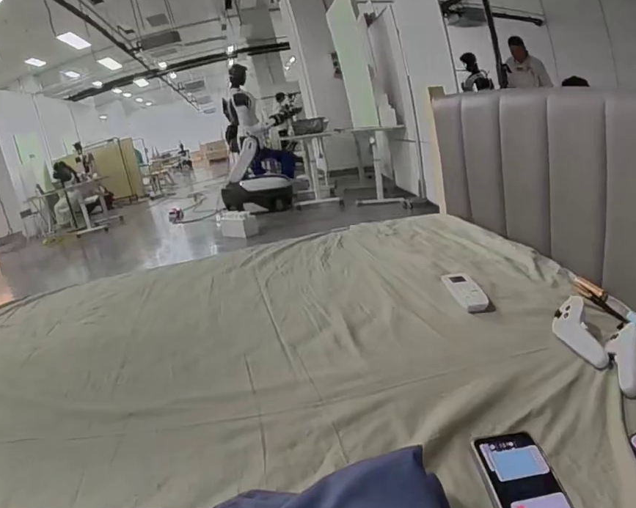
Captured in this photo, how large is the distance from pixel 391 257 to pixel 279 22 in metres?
7.303

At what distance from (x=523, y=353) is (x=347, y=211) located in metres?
3.428

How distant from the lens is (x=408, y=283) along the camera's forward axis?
2.614ft

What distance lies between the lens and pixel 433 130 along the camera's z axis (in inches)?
48.53

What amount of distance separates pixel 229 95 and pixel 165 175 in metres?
3.211

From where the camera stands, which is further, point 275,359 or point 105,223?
point 105,223

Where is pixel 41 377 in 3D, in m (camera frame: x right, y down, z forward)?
(-0.453, 0.194, 0.559)

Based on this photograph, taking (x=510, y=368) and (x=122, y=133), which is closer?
(x=510, y=368)

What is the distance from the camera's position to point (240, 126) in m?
4.026

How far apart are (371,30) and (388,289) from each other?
13.217 ft

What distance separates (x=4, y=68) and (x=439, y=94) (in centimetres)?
776.0

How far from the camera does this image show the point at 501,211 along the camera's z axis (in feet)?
3.245

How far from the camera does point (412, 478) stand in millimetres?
289

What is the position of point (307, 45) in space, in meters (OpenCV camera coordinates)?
(0.059, -2.948, 5.646)

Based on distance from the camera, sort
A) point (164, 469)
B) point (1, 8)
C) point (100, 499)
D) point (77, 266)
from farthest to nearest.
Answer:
point (1, 8) → point (77, 266) → point (164, 469) → point (100, 499)

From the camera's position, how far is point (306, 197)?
4.589 m

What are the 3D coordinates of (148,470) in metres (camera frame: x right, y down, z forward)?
(-0.166, 0.222, 0.360)

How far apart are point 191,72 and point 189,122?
906 millimetres

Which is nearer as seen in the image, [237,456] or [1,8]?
[237,456]

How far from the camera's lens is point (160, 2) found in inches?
260.66

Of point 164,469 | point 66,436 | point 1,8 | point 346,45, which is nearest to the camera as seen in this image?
point 164,469

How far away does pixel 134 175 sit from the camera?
255.77 inches

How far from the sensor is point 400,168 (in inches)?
168.18
